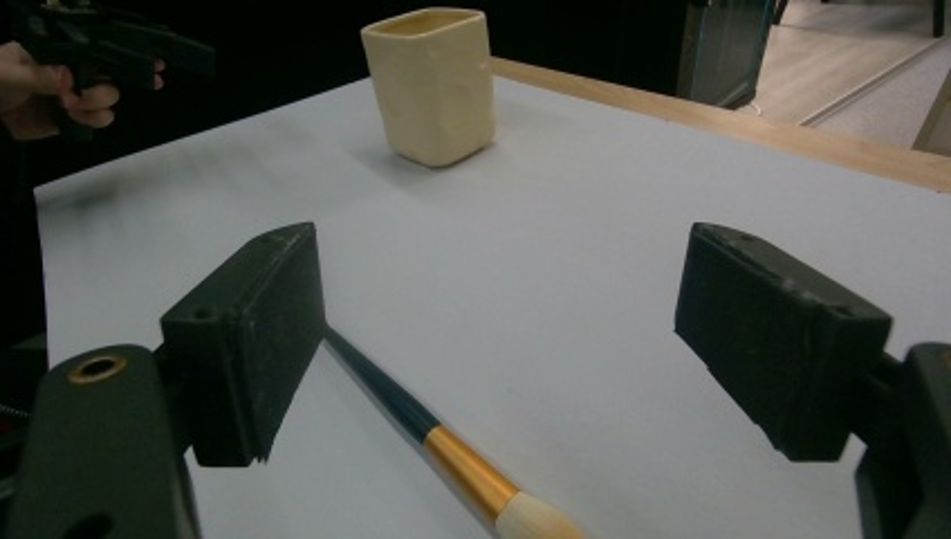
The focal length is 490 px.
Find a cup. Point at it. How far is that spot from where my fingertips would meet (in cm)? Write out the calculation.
Where the fingertips would meet: at (513, 297), depth ~ 11.2 cm
Cup: at (425, 46), depth ~ 35.7 cm
Forward = object depth - fingertip depth = 35.7 - 11.2 = 24.5 cm
Right of the fingertips ~ -4.5 cm
Down from the fingertips ~ -17.0 cm
Distance = sqrt(forward**2 + right**2 + down**2) = sqrt(24.5**2 + (-4.5)**2 + (-17.0)**2) = 30.2 cm
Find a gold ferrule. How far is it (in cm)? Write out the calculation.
Location: (483, 483)
Edges: (430, 431), (503, 504)
Size in pixels = sqrt((503 - 430)**2 + (504 - 431)**2) = 103 px
True size ~ 4.3 cm
Depth = focal length * true size / size in pixels = 490 * 4.3 / 103 = 20.5 cm
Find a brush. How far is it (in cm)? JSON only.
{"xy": [523, 517], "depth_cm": 17.3}
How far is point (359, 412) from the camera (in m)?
0.23
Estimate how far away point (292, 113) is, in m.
0.59
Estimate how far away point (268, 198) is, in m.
0.42
